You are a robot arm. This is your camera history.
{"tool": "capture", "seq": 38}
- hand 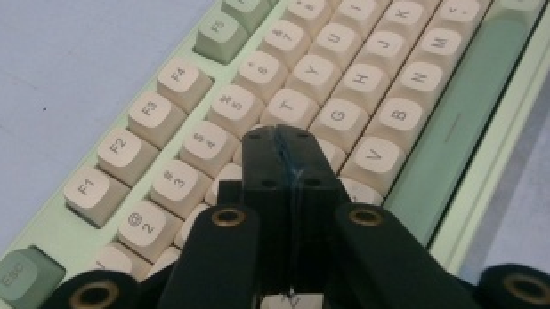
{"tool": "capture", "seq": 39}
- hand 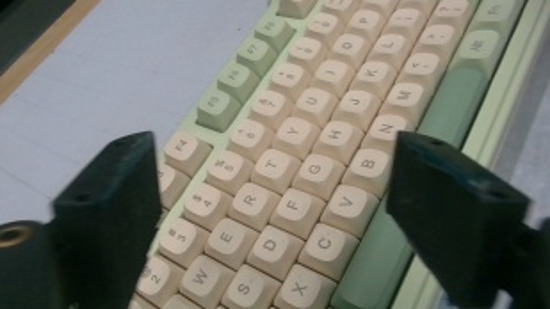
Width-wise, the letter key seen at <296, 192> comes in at 1.6 centimeters.
